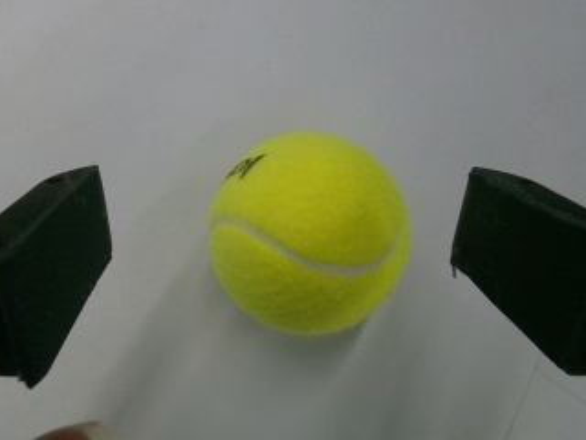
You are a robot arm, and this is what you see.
Prompt: Compare the depth of the point at 21,77 and the point at 259,308. Which is farther?
(A) the point at 21,77
(B) the point at 259,308
Response: A

Prompt: Depth estimate for the point at 469,308, please.
(A) 332 mm
(B) 178 mm
Response: B

Prompt: If you measured from the camera, how much farther would the point at 440,153 be than the point at 57,151?
(A) 33 mm
(B) 54 mm
Response: A

Prompt: How far from the point at 409,395 is the point at 469,308?
(A) 46 mm
(B) 78 mm
Response: A

Prompt: Checking: how far is the point at 436,253 from my camera right now?
(A) 353 mm
(B) 183 mm
Response: B

Prompt: distance camera the point at 409,395
(A) 162 mm
(B) 280 mm
Response: A

